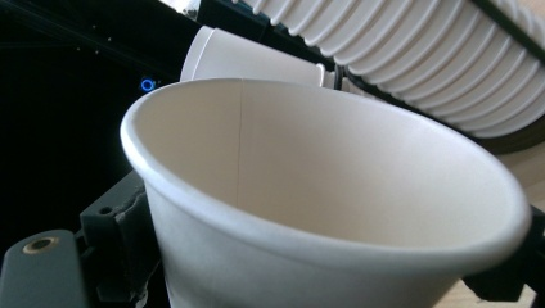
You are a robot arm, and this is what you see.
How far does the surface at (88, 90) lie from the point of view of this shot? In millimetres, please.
Roughly 1427mm.
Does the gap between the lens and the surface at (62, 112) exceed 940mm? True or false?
True.
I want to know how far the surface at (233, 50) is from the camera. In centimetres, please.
Roughly 22.5cm.
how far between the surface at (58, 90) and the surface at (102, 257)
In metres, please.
Roughly 1.712m.
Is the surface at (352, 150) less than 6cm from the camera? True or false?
False.
